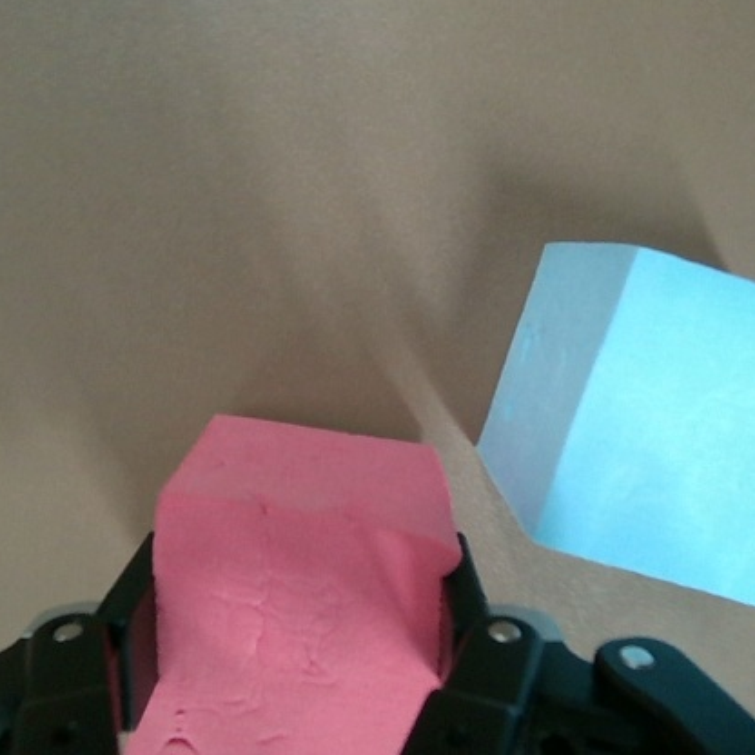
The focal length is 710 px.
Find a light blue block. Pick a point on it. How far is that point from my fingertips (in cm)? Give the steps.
Where the fingertips would meet: pixel (304, 593), depth ≈ 16.4 cm
Light blue block: pixel (692, 418), depth ≈ 13.3 cm
Forward = object depth - fingertip depth = 13.3 - 16.4 = -3.1 cm
Right of the fingertips ≈ 7.6 cm
Down from the fingertips ≈ -4.5 cm
Total distance = √(forward² + right² + down²) = √((-3.1)² + 7.6² + (-4.5)²) = 9.4 cm
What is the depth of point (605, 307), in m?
0.137
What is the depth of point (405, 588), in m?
0.132
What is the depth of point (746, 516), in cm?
13.6
